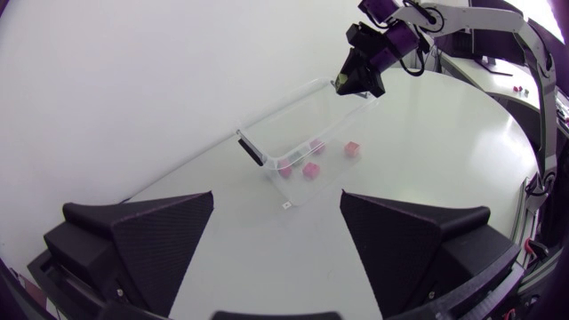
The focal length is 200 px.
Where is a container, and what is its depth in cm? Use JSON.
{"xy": [311, 146], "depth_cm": 33.2}
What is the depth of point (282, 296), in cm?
29.2
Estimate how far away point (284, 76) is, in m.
0.748
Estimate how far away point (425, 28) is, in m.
0.226
